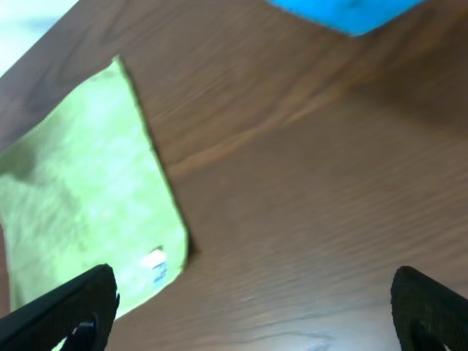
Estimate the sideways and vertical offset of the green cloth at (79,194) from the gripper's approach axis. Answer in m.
0.22 metres to the left, 0.12 metres down
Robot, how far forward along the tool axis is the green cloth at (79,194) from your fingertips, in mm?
~284 millimetres
